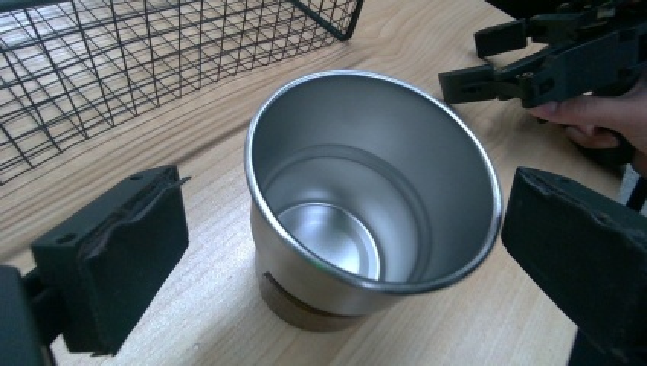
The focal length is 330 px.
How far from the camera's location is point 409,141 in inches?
5.20

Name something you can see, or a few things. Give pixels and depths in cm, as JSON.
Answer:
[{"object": "steel cup", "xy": [359, 206], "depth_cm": 15.5}]

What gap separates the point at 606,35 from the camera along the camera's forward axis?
0.19 m

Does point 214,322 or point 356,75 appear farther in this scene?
point 214,322

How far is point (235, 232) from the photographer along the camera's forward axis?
6.49 inches

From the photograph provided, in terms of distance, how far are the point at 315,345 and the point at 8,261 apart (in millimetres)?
134

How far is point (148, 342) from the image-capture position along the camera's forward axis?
132 millimetres

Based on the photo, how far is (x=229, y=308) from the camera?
0.14 m

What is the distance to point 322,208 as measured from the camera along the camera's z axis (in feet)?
0.52

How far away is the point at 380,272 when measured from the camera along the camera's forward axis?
0.482 ft

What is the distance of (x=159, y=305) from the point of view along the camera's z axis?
0.460ft

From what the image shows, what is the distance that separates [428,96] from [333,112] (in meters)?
0.04

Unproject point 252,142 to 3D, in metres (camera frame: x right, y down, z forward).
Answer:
(-0.018, -0.010, 0.083)

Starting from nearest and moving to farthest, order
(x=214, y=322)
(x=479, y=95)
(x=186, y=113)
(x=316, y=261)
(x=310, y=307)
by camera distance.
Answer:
(x=316, y=261) < (x=310, y=307) < (x=214, y=322) < (x=186, y=113) < (x=479, y=95)

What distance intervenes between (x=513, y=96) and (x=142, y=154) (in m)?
0.23

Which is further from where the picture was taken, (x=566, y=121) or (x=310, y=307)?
(x=566, y=121)

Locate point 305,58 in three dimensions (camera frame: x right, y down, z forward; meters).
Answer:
(-0.014, -0.096, 0.253)

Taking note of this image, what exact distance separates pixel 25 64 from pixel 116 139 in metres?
0.08
